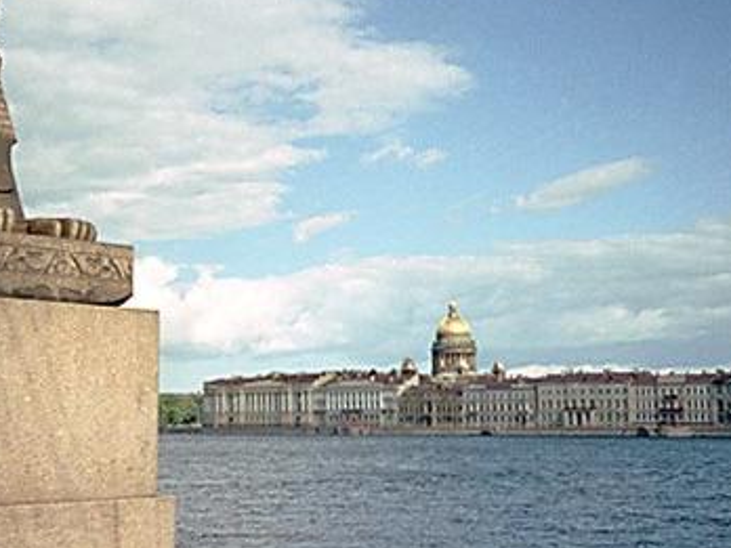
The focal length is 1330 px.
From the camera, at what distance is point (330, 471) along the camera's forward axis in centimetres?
5874

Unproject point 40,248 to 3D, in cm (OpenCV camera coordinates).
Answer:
(-126, -10, 512)

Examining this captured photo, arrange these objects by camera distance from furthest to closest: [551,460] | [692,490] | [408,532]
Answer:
[551,460], [692,490], [408,532]

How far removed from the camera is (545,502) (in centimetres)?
3936

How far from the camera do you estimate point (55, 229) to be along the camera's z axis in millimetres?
5336

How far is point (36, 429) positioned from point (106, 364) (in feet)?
1.32

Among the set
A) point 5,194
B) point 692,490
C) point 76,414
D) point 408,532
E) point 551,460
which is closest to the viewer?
point 76,414

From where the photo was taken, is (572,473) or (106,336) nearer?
(106,336)

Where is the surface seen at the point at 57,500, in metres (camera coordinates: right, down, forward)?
(-1.17, 0.86, 5.04)

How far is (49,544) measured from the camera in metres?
4.92

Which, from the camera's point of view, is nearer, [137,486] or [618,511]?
[137,486]

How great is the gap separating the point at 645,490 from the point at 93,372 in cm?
4425

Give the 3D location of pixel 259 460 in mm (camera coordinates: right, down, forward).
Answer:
(-5860, 10303, 73506)

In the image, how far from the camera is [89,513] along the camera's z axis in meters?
5.08

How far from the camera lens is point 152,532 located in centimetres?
529

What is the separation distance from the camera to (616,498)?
139ft

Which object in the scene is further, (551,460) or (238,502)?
(551,460)

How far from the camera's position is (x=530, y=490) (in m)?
46.2

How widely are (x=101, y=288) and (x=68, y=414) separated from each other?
535 millimetres

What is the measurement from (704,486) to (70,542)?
158 ft

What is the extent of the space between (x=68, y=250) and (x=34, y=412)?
66 centimetres

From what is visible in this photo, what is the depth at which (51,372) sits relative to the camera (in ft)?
16.5

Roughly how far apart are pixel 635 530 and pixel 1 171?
86.4ft
